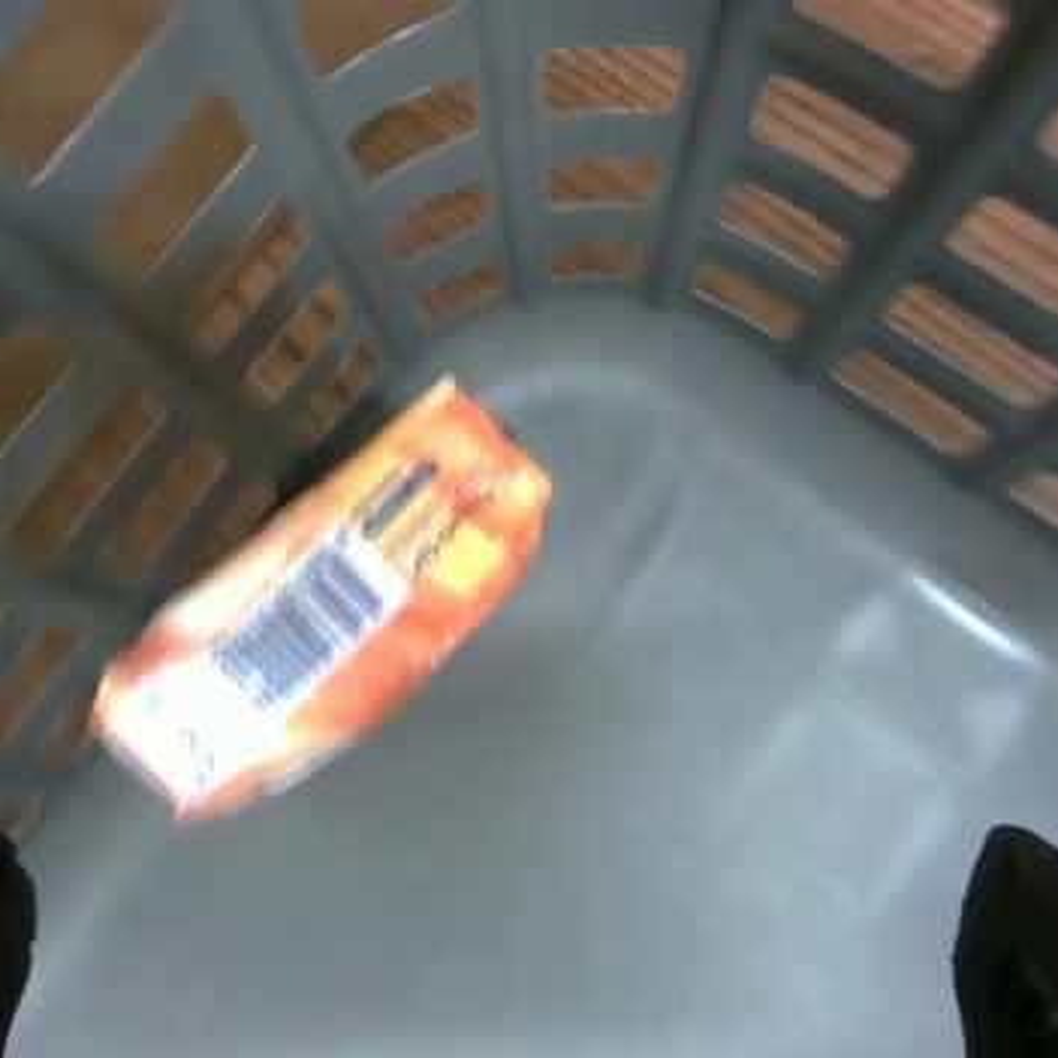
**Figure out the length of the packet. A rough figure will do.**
Roughly 78 mm

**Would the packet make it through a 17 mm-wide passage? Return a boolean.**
False

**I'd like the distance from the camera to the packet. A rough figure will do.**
Roughly 149 mm

